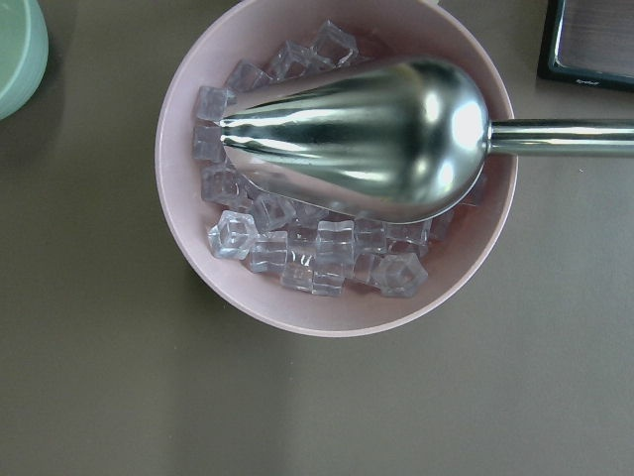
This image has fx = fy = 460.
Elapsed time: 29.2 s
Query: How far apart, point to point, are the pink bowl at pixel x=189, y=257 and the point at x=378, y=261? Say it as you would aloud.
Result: Eleven centimetres.
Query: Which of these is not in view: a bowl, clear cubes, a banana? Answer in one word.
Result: Banana
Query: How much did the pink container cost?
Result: The photo can't show what the pink container cost.
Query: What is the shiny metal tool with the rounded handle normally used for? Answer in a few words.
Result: Picking up and moving loose items
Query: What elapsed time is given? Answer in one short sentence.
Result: The elapsed time given is 29.2 s.
